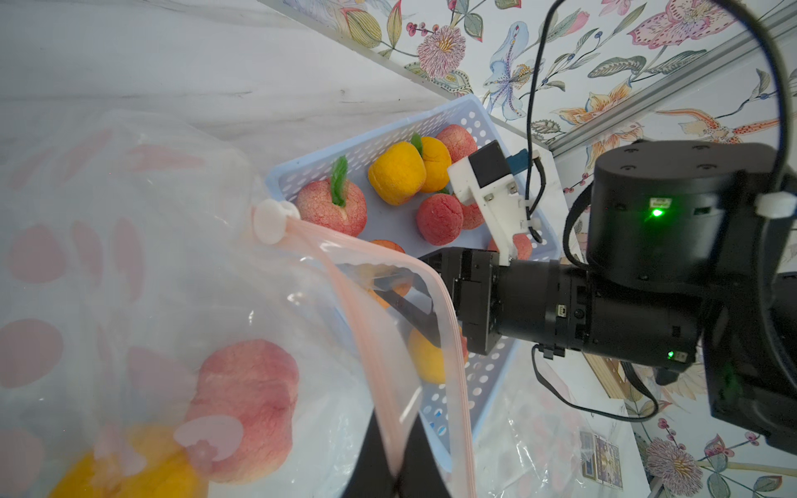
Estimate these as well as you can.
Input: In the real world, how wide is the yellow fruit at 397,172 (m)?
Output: ~0.059m.
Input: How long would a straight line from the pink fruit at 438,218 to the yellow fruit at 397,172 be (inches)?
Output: ~2.9in.
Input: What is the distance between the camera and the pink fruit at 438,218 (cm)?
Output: ~32.6cm.
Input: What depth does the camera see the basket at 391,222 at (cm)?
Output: ~34.0cm.
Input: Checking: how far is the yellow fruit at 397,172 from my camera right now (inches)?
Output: ~11.6in.
